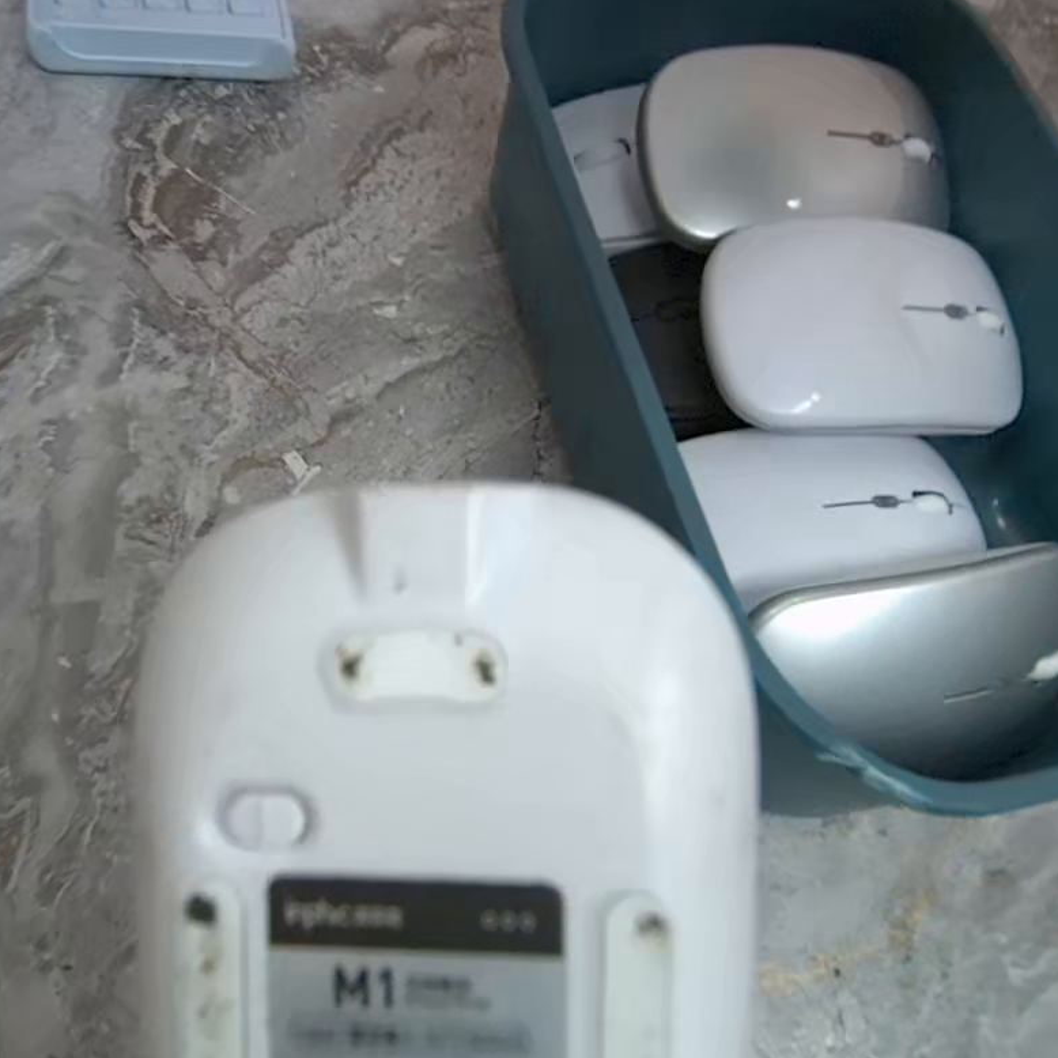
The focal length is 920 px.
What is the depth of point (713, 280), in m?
0.25
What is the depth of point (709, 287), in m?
0.25
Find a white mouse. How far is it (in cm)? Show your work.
Location: (860, 331)
Edge pixels: (862, 219), (862, 430)
Size in the image = 430 - 219 = 211 px
True size ≈ 5.8 cm
Distance from the camera = focal length · true size / size in the image = 920 · 5.8 / 211 = 25.3 cm
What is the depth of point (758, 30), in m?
0.30
